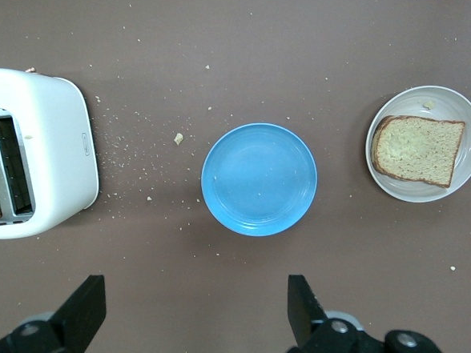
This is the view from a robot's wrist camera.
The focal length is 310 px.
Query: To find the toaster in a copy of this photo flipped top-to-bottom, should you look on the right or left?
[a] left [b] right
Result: a
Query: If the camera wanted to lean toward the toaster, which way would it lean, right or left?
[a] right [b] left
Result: b
